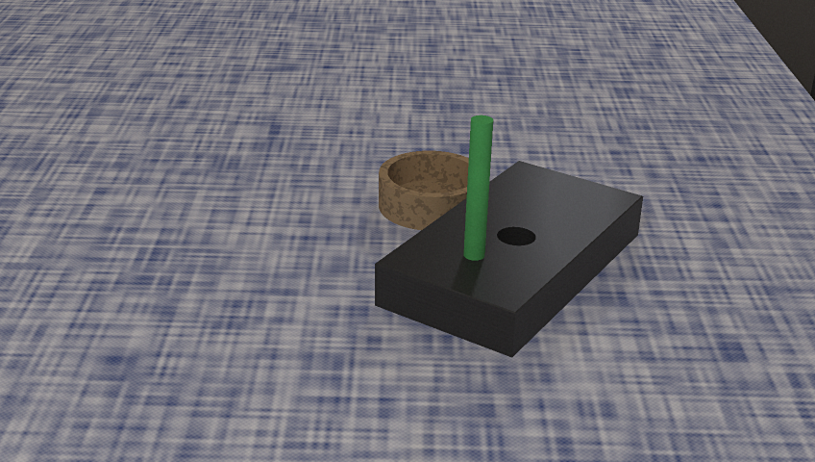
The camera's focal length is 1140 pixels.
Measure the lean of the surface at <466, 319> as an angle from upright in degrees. roughly 0°
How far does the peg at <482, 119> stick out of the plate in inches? roughly 2.5 inches
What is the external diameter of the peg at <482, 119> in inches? roughly 0.4 inches
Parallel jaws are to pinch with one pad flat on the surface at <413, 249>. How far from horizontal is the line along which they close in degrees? roughly 90°
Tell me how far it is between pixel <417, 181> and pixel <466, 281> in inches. roughly 5.3 inches
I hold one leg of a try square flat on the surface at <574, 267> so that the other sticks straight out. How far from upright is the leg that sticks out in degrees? roughly 89°
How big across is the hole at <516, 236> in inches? roughly 0.7 inches
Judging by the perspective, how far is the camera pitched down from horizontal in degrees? roughly 29°
